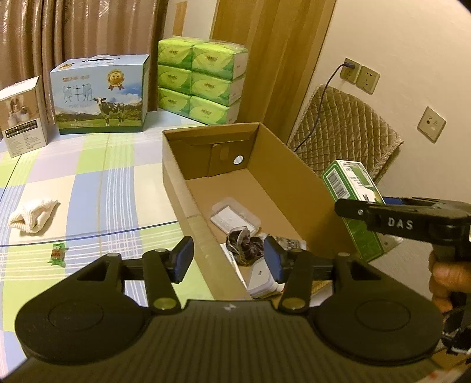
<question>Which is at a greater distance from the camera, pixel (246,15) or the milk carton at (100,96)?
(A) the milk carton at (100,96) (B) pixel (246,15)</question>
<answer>(B) pixel (246,15)</answer>
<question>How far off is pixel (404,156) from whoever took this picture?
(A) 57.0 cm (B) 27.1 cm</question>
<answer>(A) 57.0 cm</answer>
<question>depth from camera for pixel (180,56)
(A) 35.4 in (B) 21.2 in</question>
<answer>(B) 21.2 in</answer>
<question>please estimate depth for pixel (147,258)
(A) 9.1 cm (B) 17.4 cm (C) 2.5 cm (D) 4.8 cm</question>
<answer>(A) 9.1 cm</answer>
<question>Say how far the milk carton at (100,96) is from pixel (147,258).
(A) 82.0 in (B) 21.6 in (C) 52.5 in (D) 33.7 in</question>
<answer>(B) 21.6 in</answer>
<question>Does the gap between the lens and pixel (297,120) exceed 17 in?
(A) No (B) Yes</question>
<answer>(B) Yes</answer>
